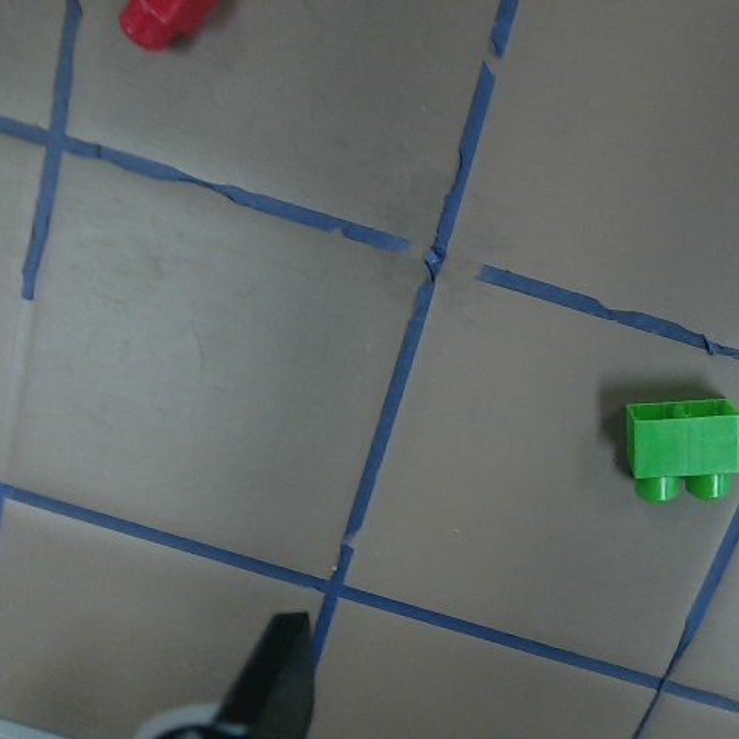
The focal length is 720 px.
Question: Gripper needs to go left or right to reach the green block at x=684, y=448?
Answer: My answer: right.

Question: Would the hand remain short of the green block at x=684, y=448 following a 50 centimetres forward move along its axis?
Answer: No.

